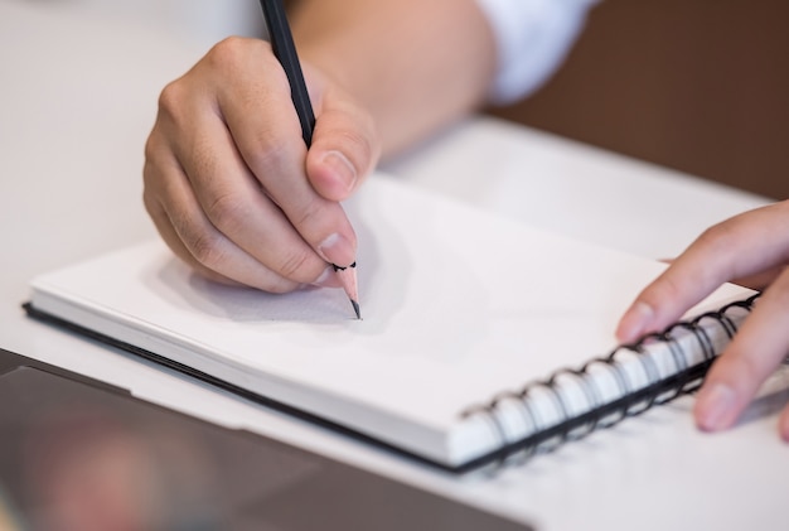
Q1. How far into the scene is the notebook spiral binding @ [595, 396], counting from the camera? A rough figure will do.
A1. Around 17 inches.

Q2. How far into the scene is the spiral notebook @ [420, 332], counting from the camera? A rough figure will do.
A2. Around 18 inches.

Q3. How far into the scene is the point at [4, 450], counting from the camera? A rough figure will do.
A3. Around 16 inches.

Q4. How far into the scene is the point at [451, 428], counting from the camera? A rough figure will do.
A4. Around 16 inches.

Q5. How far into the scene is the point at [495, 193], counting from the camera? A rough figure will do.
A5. Around 24 inches.

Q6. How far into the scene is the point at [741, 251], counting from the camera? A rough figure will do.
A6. Around 18 inches.

